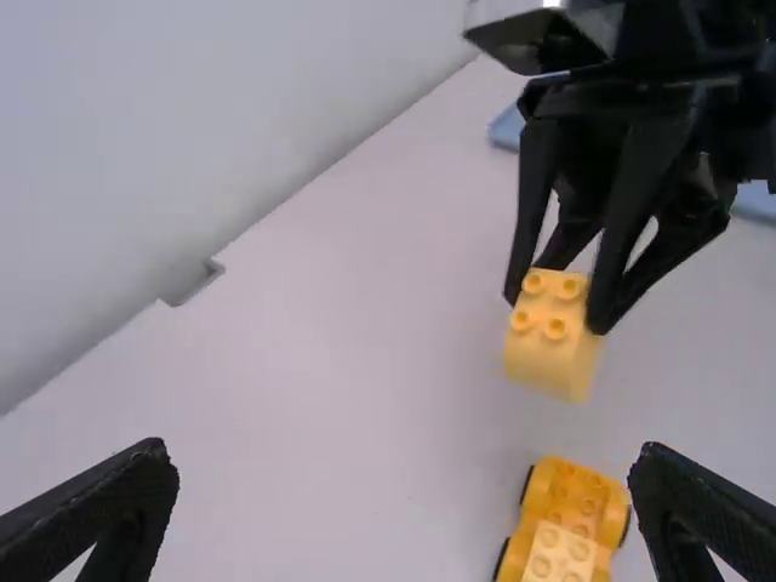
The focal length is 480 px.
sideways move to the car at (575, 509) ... 0.104 m to the right
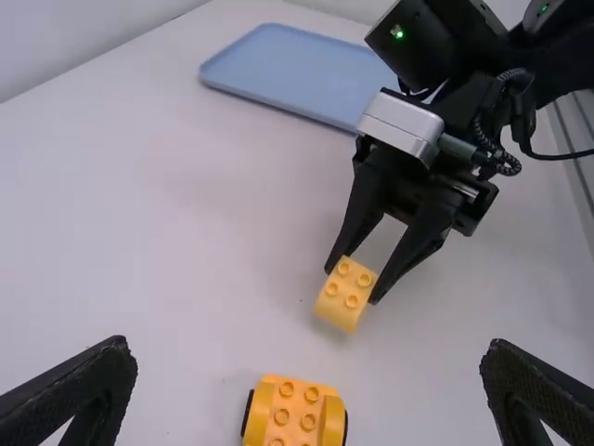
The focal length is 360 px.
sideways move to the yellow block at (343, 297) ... 0.026 m to the right
